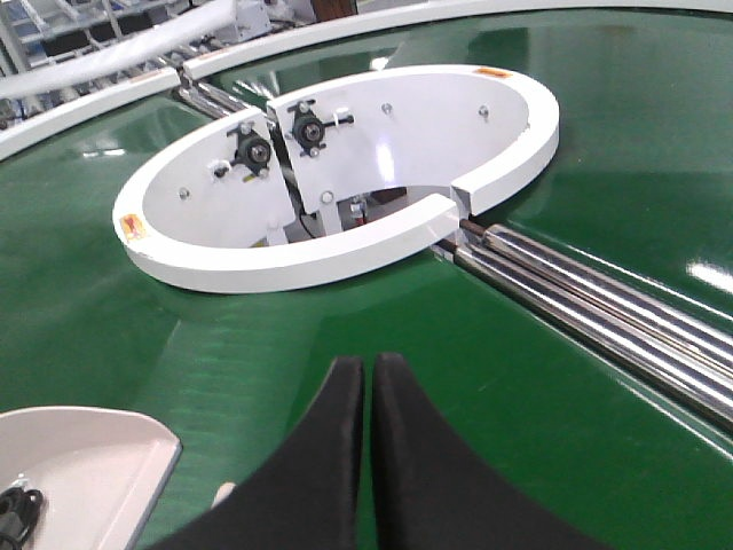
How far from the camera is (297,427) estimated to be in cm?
8.6

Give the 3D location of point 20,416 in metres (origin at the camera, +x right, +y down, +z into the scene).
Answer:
(-0.272, 0.125, 0.449)

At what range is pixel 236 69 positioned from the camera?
1478mm

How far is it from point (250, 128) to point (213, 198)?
14.3 centimetres

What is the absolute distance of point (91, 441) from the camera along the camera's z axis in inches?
18.23

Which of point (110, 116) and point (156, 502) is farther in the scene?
point (110, 116)

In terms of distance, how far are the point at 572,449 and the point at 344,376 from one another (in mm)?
334

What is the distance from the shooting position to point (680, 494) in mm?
348

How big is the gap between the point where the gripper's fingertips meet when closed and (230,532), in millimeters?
61

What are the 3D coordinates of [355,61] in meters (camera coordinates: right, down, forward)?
(-0.026, -0.463, 1.338)

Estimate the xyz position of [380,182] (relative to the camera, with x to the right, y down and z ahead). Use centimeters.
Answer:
(2.9, -15.1, 114.1)

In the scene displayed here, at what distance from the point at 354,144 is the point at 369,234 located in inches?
21.53

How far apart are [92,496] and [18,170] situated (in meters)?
0.923

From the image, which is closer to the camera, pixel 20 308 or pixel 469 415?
pixel 469 415

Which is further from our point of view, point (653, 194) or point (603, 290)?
point (653, 194)

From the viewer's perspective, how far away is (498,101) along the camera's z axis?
0.904 m

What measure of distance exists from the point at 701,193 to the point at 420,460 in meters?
0.644

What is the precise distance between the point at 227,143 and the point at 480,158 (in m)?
0.444

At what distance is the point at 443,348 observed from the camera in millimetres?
489

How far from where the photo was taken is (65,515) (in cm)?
42.3

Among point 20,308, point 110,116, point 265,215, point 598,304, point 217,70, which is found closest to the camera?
point 598,304

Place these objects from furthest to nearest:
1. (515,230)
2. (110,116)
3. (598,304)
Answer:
(110,116)
(515,230)
(598,304)

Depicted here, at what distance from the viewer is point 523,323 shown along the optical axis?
496 millimetres

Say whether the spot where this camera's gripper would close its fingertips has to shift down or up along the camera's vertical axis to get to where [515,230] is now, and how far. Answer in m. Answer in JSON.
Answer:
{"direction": "up", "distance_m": 0.059}

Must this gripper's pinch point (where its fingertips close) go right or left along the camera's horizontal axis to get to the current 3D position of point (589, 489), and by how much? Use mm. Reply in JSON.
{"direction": "right", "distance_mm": 140}

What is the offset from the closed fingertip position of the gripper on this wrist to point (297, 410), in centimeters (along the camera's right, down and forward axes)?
(-5.7, 9.5, 34.4)

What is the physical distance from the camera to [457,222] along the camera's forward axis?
0.620 metres
